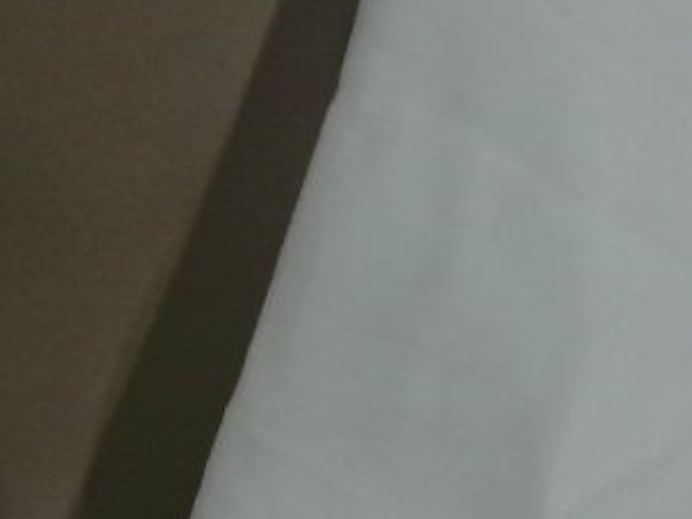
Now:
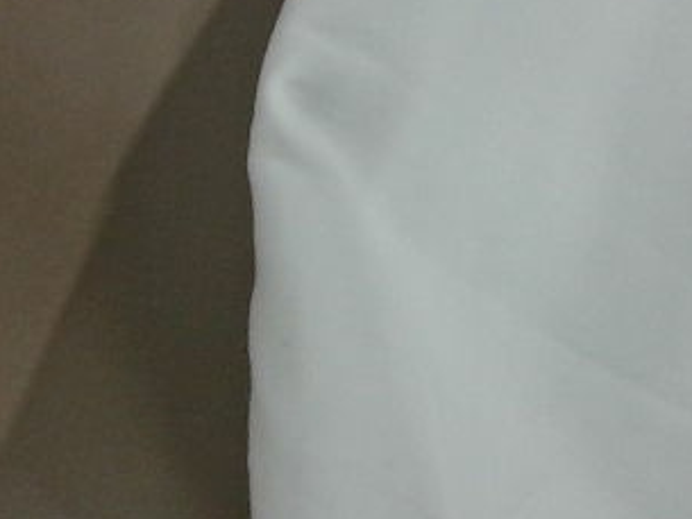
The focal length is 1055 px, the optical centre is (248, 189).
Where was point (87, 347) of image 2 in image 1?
[180, 370]
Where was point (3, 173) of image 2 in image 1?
[77, 178]
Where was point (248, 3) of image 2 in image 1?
out of view
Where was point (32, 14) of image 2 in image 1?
out of view
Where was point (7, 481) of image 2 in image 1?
out of view
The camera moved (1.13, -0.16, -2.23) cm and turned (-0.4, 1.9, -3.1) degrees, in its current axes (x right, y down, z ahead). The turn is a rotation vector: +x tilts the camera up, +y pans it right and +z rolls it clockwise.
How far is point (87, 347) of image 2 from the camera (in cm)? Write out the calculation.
Same point in image 1: (180, 370)
Lens distortion: small
With the camera's turn undone = (180, 370) rotated by (0.4, -1.9, 3.1) degrees = (135, 358)
Parallax in x = 135 - 87 = 48 px
Pixels from centre = 135 - 248 = -113 px
Depth = (focal length * move right - pixels from centre * move ahead) / parallax = (1055 * 1.13 - (-113) * (-2.23)) / 48 = (1192.15 - 251.99) / 48 = 940.16 / 48 = 19.6 cm
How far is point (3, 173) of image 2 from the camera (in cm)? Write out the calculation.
Same point in image 1: (77, 178)
Lens distortion: small
With the camera's turn undone = (77, 178) rotated by (0.4, -1.9, 3.1) degrees = (42, 160)
Parallax in x = 42 - 3 = 39 px
Pixels from centre = 42 - 248 = -206 px
Depth = (focal length * move right - pixels from centre * move ahead) / parallax = (1055 * 1.13 - (-206) * (-2.23)) / 39 = (1192.15 - 459.38) / 39 = 732.77 / 39 = 18.8 cm
